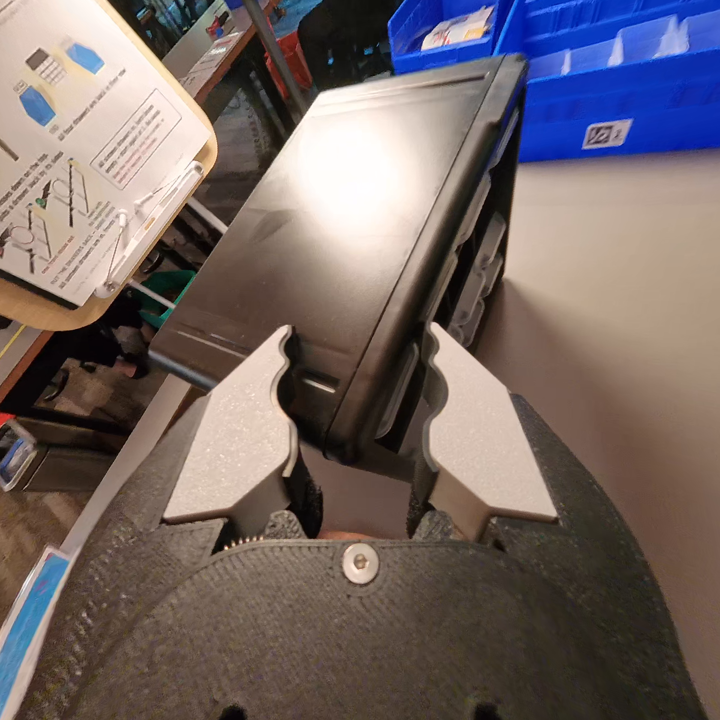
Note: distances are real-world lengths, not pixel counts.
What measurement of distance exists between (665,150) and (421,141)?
15.13 inches

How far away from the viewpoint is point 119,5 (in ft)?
8.356

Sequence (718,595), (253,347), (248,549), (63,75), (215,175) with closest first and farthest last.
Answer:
(248,549)
(253,347)
(718,595)
(63,75)
(215,175)

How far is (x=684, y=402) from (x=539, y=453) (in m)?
0.301

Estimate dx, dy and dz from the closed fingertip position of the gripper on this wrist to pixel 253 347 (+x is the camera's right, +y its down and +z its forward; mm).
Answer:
(-57, 10, 8)

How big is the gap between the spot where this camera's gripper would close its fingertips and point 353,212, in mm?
75

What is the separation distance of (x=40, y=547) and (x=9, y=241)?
2190mm

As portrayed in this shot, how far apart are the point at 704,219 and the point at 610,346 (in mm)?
173

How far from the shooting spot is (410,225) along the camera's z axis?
15.8 cm

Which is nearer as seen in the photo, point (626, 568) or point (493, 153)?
point (626, 568)

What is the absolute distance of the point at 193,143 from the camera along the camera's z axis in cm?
40.3

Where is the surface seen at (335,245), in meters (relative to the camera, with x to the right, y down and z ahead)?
(-0.014, -0.064, 0.170)

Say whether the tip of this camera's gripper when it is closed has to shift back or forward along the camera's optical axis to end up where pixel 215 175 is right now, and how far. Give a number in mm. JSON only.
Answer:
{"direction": "forward", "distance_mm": 2520}

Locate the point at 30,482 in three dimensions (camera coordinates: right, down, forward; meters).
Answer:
(-1.494, 0.556, 1.372)

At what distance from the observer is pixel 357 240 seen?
0.546ft

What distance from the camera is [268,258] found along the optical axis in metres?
0.185

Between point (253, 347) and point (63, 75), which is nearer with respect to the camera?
point (253, 347)

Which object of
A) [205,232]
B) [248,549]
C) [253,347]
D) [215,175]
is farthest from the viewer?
[215,175]

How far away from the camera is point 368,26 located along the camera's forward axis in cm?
166.1

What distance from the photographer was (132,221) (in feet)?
1.220

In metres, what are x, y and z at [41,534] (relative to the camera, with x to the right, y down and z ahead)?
(-1.728, 0.950, 1.641)

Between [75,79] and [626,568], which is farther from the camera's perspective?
[75,79]

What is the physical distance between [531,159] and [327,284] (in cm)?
43.1

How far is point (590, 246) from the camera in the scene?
0.344 metres

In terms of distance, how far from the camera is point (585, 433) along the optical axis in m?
0.275

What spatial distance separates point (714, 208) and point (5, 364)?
6.227 ft

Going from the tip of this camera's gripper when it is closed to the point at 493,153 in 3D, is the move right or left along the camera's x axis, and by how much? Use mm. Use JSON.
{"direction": "right", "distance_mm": 75}
